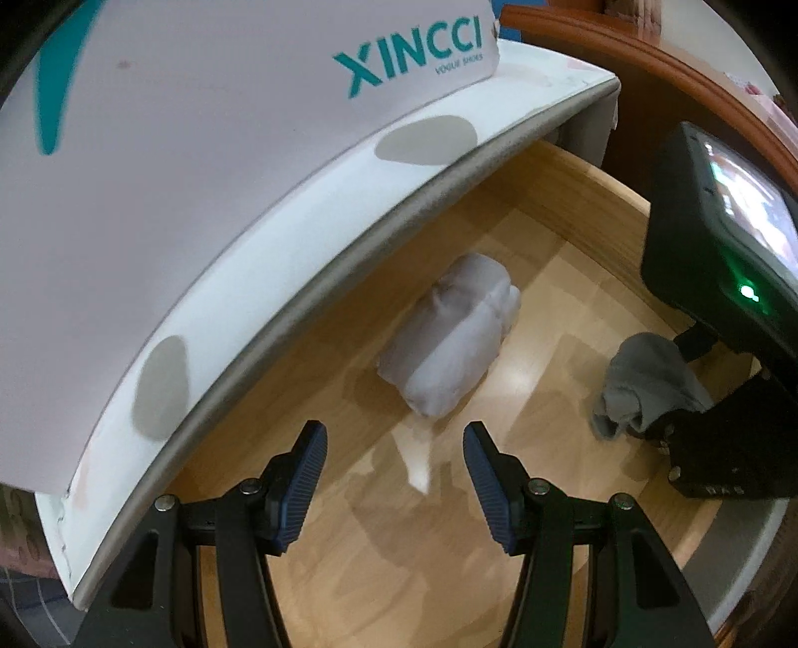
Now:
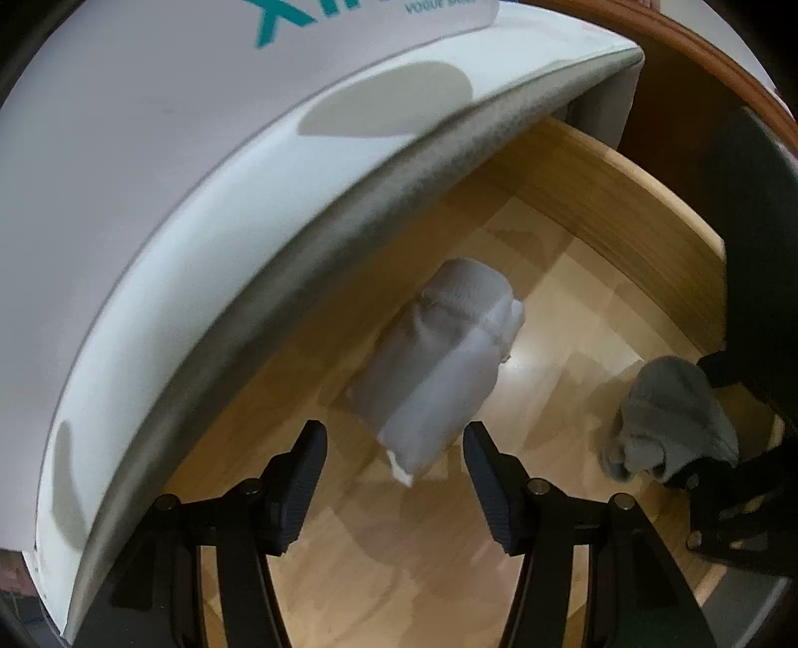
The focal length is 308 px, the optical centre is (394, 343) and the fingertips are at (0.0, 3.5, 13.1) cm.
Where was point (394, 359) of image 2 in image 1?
[418, 328]
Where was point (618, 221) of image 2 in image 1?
[601, 226]
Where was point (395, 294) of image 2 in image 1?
[417, 286]
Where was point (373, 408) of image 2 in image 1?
[399, 368]
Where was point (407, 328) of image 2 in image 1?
[428, 305]
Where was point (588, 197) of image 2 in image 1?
[575, 207]
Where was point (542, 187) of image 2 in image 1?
[538, 200]
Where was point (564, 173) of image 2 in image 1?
[555, 187]
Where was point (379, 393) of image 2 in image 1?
[403, 359]
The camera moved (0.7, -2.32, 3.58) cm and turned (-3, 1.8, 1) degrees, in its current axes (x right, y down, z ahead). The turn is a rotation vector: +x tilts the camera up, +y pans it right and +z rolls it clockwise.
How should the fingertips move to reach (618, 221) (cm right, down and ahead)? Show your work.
In image 1: (601, 226)
Lens distortion: too large to triangulate
Estimated depth ≈ 14.6 cm
Right of the camera ≈ 14.3 cm
Down from the camera ≈ -7.8 cm
From the fingertips = (right, down, depth) - fingertips = (14.3, -7.8, 14.6) - (0.0, 3.5, 13.1) = (14.3, -11.3, 1.5) cm
Between the fingers? no
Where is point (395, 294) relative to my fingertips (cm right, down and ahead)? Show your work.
In image 1: (417, 286)
Lens distortion: small
With the camera's turn undone = (417, 286) rotated by (3, -1.8, -1) degrees = (406, 269)
Shift in y = 269 - 294 = -25 px
Pixels from centre = 269 - 343 = -74 px
Depth = (focal length · move down - pixels from centre · move ahead) / shift = (308 · (-2.32) - (-74) · 3.58) / (-25) = (-714.56 - (-264.92)) / (-25) = -449.64 / (-25) = 18.0 cm
Right of the camera = (x - centre x) · depth / focal length = (395 - 394) · 18.0 / 308 = 0.1 cm
Down from the camera = (y - centre y) · depth / focal length = (294 - 343) · 18.0 / 308 = -2.9 cm
From the fingertips = (right, down, depth) - fingertips = (0.1, -2.9, 18.0) - (0.0, 3.5, 13.1) = (0.1, -6.4, 4.9) cm
Between the fingers? no
